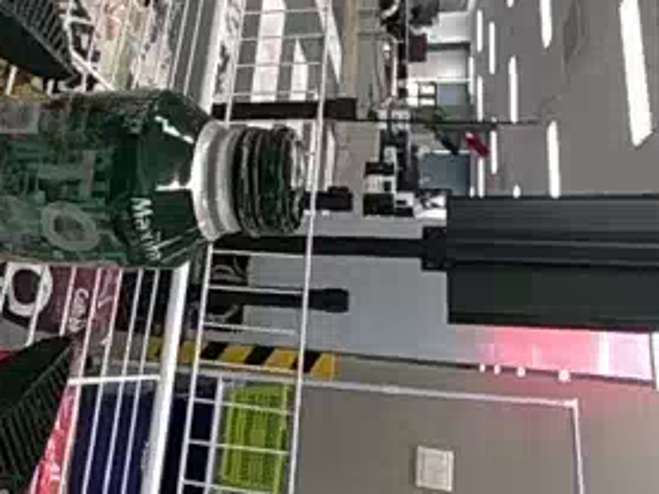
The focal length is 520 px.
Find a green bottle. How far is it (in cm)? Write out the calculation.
Position in the image: (96, 177)
Endpoints: (113, 94), (113, 263)
Apparent size = 263 - 94 = 169 px
Real size: about 5.7 cm
Depth = focal length * real size / apparent size = 520 * 5.7 / 169 = 17.5 cm
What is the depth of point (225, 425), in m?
1.65
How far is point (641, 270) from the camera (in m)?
1.16
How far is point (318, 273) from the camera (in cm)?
208.4
